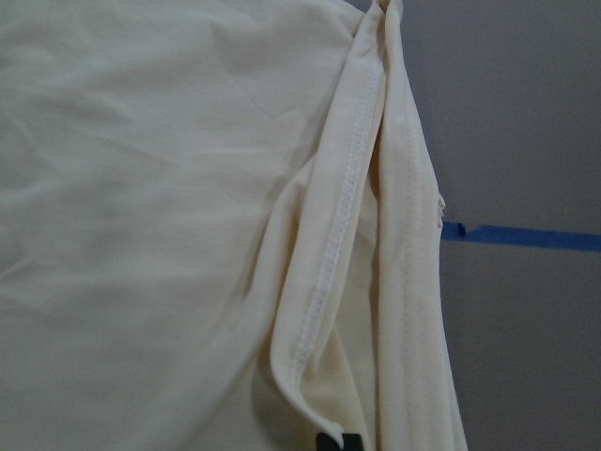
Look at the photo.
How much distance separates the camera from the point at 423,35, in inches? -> 10.8 inches
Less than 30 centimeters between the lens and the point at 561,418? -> yes
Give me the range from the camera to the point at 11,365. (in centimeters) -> 14.5 centimeters
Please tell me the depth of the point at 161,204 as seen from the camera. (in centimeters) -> 18.2 centimeters
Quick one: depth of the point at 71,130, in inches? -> 7.3 inches
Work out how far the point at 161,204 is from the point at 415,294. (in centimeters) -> 11.4 centimeters
